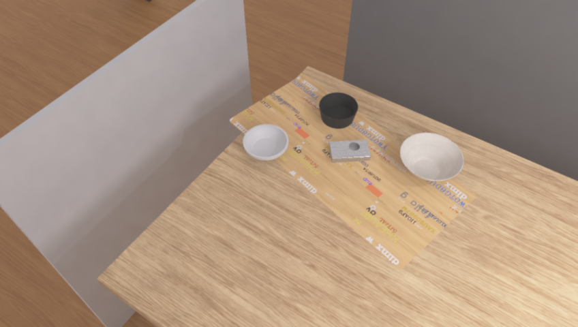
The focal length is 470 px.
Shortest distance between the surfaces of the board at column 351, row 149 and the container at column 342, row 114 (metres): 0.054
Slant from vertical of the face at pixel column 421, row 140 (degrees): 36
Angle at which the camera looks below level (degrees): 51
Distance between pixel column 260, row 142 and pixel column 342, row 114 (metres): 0.241
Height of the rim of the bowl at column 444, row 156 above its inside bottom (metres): 0.053
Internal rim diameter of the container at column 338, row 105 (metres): 0.101
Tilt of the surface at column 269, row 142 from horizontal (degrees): 0
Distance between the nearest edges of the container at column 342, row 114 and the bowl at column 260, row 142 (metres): 0.112
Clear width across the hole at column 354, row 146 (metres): 0.028
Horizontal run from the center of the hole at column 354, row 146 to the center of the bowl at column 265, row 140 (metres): 0.223
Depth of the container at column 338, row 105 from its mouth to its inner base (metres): 0.040
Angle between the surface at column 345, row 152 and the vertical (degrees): 90
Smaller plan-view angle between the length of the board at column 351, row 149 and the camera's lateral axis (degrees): 4
